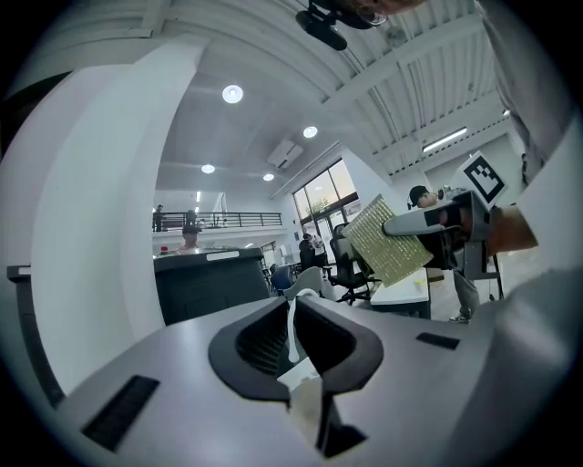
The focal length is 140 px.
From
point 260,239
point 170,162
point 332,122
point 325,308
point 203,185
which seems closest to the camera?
point 325,308

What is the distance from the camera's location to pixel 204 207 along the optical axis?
201.73 inches

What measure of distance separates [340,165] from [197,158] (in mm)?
5258

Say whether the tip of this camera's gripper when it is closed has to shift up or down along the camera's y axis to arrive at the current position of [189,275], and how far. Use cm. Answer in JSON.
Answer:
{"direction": "down", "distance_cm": 10.3}

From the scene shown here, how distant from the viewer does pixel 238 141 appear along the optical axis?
3.753m

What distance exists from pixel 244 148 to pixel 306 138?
2.146m

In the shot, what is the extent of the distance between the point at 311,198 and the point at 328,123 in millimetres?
4841

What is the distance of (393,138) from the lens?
1.981m

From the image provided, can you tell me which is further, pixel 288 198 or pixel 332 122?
pixel 288 198

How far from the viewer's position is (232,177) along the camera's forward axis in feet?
17.406

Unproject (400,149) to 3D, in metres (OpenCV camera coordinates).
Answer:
(2.219, -1.652, 2.090)

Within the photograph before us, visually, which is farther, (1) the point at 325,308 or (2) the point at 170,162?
(2) the point at 170,162

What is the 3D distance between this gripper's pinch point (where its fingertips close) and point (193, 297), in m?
0.474

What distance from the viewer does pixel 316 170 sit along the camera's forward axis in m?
5.430

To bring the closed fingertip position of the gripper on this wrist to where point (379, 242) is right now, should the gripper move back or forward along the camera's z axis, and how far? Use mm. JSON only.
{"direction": "forward", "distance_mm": 65}

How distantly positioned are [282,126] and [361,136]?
272.1cm

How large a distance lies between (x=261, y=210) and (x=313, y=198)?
2.486 metres

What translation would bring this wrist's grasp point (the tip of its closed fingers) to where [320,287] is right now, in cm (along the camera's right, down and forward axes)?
(30.9, 55.4, 127.3)

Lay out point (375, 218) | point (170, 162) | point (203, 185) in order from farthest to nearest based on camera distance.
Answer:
point (203, 185)
point (170, 162)
point (375, 218)

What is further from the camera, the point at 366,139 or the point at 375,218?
the point at 366,139

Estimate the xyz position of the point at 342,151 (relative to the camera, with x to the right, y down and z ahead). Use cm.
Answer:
(198.0, -298.1, 458.5)

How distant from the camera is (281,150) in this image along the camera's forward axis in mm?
4441

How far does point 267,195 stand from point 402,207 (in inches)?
223.00

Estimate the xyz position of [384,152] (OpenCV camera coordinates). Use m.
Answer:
(2.000, -1.656, 2.345)

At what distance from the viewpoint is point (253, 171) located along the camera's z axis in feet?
17.579

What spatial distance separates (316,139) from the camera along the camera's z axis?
14.152 ft

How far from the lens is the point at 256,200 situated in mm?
6297
